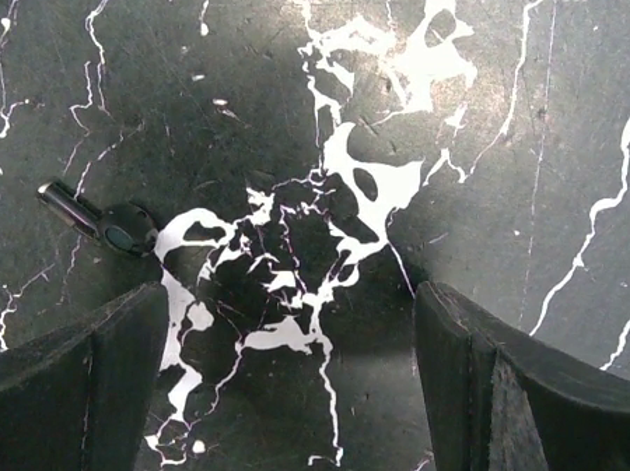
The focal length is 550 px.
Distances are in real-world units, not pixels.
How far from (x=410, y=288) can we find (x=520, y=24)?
75 millimetres

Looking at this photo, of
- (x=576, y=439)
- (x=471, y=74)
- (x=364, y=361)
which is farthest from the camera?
(x=364, y=361)

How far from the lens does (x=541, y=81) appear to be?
140mm

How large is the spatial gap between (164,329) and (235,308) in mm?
20

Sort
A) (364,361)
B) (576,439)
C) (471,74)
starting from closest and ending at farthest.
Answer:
(576,439), (471,74), (364,361)

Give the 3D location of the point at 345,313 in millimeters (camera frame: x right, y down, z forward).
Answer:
(9, 22, 157)

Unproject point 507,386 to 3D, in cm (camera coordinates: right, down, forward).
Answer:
(2.9, 2.3, 8.2)

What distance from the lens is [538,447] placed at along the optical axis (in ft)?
0.233

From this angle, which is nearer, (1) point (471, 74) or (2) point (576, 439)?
(2) point (576, 439)

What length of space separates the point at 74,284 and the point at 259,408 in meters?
0.064

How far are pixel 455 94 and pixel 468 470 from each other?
3.51 inches

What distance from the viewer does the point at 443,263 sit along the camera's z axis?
0.503ft

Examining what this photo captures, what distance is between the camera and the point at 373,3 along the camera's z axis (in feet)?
0.439

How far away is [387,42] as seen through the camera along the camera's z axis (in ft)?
0.447

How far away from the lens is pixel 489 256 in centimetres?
15.3

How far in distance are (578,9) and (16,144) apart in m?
0.147

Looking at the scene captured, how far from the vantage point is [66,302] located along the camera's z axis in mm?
153

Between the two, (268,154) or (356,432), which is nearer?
(268,154)

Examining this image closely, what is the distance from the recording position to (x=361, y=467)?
172 mm

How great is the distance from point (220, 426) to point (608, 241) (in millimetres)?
125

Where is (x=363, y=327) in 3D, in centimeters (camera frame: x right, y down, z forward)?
(1.4, 2.6, 15.8)

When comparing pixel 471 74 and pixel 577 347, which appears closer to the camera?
pixel 471 74

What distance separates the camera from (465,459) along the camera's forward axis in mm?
102
